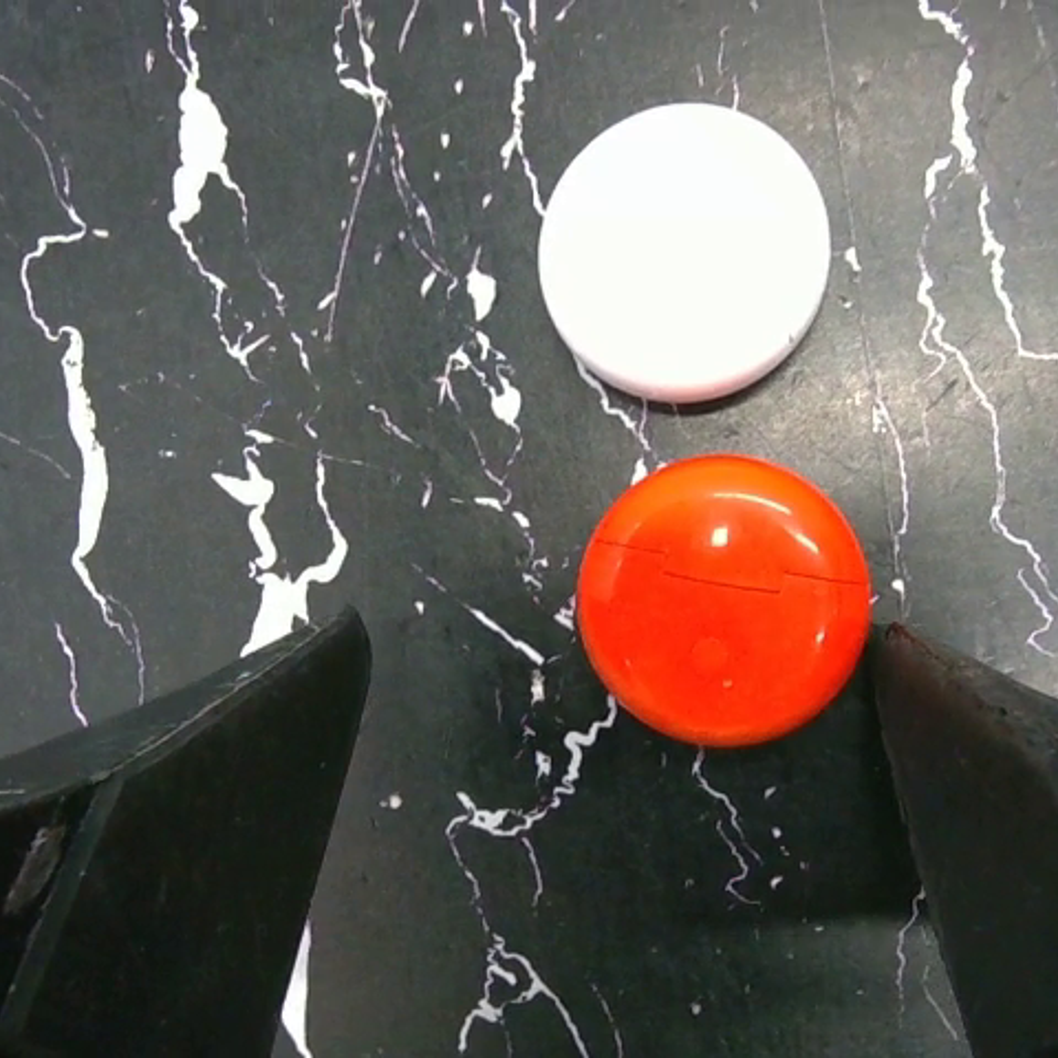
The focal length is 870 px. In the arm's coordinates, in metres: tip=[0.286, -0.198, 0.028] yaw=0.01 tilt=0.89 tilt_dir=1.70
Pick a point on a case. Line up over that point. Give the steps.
Case: at (724, 598)
Where the gripper would land: (617, 644)
Offset right in the picture: about 0.019 m
Offset up in the picture: about 0.009 m
Picture right, in the arm's axes = (cos(yaw), sin(yaw)) = (cos(0.01), sin(0.01)) = (1.000, 0.010)
Picture up, in the arm's axes = (-sin(yaw), cos(yaw)) = (-0.010, 1.000)
Move = offset right * picture right + offset up * picture up = 0.019 * (1.000, 0.010) + 0.009 * (-0.010, 1.000) = (0.019, 0.009) m
New position = tip + move = (0.286, -0.198) + (0.019, 0.009) = (0.305, -0.189) m
Distance to move = sqrt(0.019^2 + 0.009^2) = 0.021 m
Lined up to begin with (within 0.02 m)? 0.021 >= 0.02, so no
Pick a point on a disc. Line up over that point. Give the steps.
Disc: at (684, 252)
Where the gripper would land: (617, 644)
Offset right in the picture: about 0.012 m
Offset up in the picture: about 0.066 m
Picture right, in the arm's axes = (cos(yaw), sin(yaw)) = (cos(0.01), sin(0.01)) = (1.000, 0.010)
Picture up, in the arm's axes = (-sin(yaw), cos(yaw)) = (-0.010, 1.000)
Move = offset right * picture right + offset up * picture up = 0.012 * (1.000, 0.010) + 0.066 * (-0.010, 1.000) = (0.011, 0.066) m
New position = tip + move = (0.286, -0.198) + (0.011, 0.066) = (0.297, -0.132) m
Distance to move = sqrt(0.011^2 + 0.066^2) = 0.067 m
Lined up to begin with (within 0.02 m)? 0.067 >= 0.02, so no
